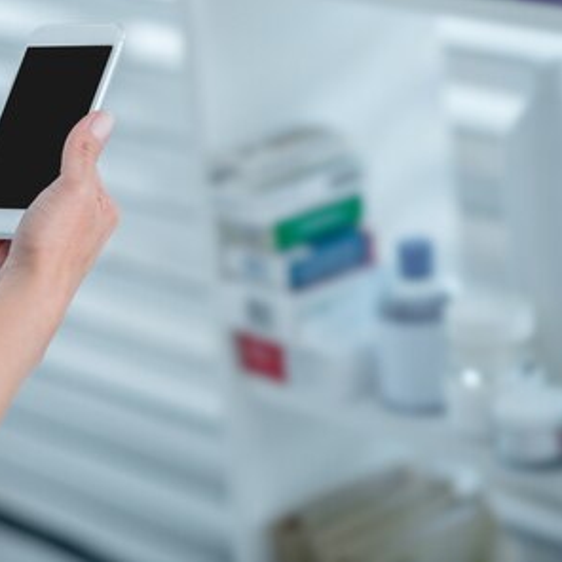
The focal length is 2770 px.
Q: From where this photo was taken, how far away is point (441,346)?
A: About 1.91 metres
Q: From where this photo was taken, how far away is the medicine bottle at (412,333)?
A: About 1.90 metres
Q: From where this photo was taken, how far away is the white smartphone at (38,122)?
A: About 1.47 metres
Q: From where this photo was taken, how far away is point (283,84)?
A: About 2.06 metres
